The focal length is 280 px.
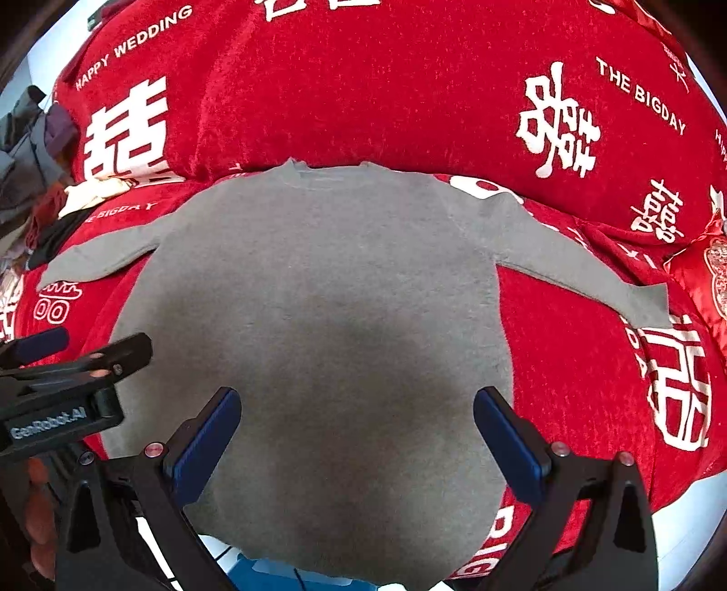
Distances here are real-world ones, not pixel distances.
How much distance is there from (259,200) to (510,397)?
1.237 feet

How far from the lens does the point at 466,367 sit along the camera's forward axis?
202 millimetres

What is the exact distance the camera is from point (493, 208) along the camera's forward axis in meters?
0.328

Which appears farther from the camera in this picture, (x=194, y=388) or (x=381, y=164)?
(x=381, y=164)

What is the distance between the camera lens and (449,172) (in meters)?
0.393

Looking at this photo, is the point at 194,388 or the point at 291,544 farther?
the point at 194,388

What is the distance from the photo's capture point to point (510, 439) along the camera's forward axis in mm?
75

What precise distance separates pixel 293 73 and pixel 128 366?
43.0 cm

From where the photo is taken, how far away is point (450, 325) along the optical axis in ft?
0.729

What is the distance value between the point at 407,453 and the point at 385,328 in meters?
0.100

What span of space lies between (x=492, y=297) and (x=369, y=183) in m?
0.245

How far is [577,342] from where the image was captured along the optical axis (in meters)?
0.217

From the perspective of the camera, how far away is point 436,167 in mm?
391

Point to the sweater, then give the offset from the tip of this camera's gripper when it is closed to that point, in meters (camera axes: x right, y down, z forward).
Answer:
(318,296), offset (-0.034, -0.048, 0.116)

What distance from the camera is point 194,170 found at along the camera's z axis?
448 mm

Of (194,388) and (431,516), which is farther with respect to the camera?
(194,388)

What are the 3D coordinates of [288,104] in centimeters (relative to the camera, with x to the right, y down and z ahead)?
(-10.4, -31.4, 33.5)

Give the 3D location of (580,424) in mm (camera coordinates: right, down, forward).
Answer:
(197, 101, 171)
